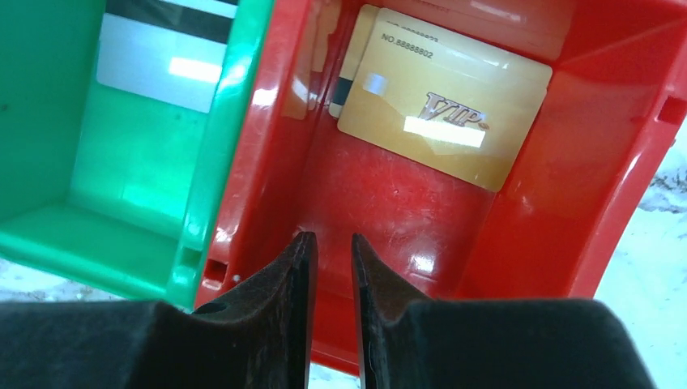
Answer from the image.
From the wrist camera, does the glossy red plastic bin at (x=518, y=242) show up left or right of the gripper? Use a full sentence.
With the gripper as reference, the glossy red plastic bin at (x=518, y=242) sits to the right.

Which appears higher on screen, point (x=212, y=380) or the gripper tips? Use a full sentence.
The gripper tips are higher in the camera image.

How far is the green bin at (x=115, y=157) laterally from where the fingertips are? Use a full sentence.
The arm's lateral step to align the jaws with the green bin at (x=115, y=157) is 11.8 cm to the left.

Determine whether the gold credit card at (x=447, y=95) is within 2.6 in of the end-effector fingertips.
No.

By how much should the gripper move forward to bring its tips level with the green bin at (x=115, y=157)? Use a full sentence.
Looking down the gripper's axis, the fingertips are behind the green bin at (x=115, y=157) by 5.5 cm.

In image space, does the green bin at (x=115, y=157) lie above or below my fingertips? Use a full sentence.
In the photo, the green bin at (x=115, y=157) is above the fingertips.

